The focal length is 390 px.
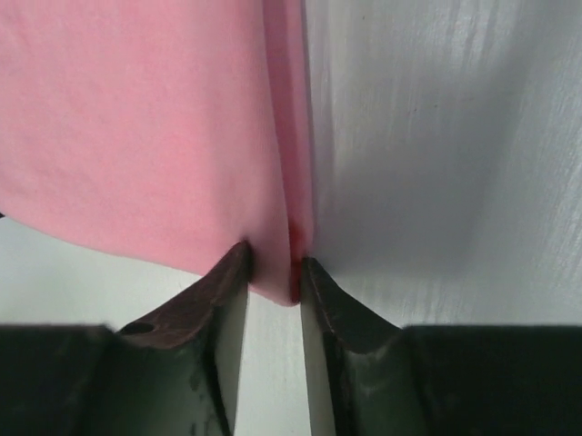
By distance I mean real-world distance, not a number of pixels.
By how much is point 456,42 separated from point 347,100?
0.032m

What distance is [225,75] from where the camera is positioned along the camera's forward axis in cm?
12.2

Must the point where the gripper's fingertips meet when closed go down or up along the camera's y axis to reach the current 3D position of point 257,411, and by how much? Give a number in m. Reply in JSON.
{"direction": "down", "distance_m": 0.091}

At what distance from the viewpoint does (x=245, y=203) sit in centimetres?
14.0

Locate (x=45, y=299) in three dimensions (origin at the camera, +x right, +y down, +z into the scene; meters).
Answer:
(-0.190, 0.063, 0.298)

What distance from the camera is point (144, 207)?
0.164 metres

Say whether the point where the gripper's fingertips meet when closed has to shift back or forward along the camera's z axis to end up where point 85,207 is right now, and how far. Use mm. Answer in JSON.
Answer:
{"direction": "forward", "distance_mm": 31}

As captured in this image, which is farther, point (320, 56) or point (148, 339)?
point (320, 56)

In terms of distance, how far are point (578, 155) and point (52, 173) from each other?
7.93 inches

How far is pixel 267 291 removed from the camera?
15.5cm

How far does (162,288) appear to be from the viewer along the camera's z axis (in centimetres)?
20.8

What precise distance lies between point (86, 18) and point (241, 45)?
6.7cm

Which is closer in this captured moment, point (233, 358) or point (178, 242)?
point (233, 358)

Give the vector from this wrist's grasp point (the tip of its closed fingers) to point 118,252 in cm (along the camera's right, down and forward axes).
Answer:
(-7.5, -0.1, 3.5)

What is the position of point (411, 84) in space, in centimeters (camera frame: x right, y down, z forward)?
(3.2, -3.6, 10.6)

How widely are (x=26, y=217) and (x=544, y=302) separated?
235mm

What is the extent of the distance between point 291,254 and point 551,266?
0.080 meters

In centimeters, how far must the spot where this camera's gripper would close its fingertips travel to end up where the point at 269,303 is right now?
3.1

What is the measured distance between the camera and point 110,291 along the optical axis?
239mm

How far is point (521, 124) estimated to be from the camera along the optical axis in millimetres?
98

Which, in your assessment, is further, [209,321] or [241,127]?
[241,127]

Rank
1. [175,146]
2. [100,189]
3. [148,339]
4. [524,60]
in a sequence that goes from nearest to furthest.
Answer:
[148,339], [524,60], [175,146], [100,189]

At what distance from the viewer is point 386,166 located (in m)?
0.119

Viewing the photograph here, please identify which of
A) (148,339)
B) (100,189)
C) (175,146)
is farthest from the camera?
(100,189)

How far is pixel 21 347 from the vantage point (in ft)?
0.108

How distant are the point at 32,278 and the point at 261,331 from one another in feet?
0.702

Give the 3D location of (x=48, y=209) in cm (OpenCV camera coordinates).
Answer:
(-12.2, -0.4, 19.4)
